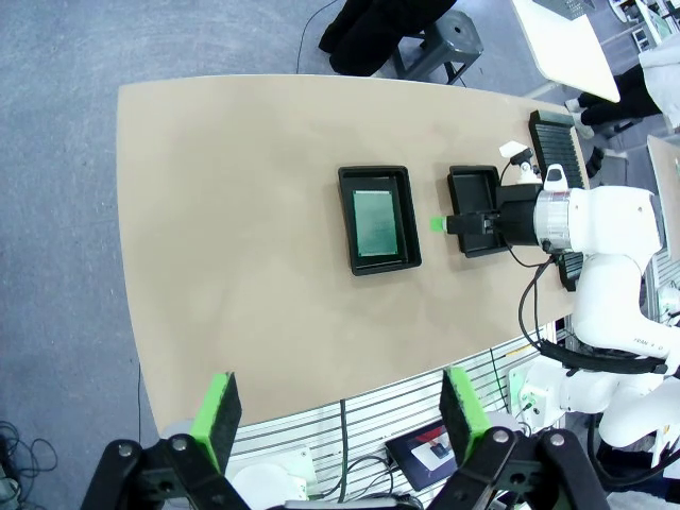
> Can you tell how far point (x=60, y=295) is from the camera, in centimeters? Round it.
Close to 117cm.
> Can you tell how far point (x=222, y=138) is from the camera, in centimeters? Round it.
Close to 60cm.
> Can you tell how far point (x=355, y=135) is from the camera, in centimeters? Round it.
Close to 69cm.
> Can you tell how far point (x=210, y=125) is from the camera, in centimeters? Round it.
Close to 59cm.
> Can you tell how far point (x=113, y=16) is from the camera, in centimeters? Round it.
Close to 126cm.
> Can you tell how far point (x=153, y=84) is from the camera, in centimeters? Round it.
Close to 55cm.
